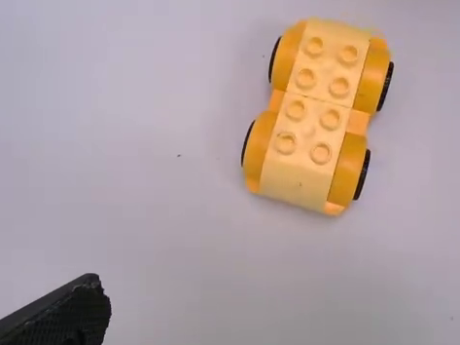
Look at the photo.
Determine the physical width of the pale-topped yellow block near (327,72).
31 millimeters
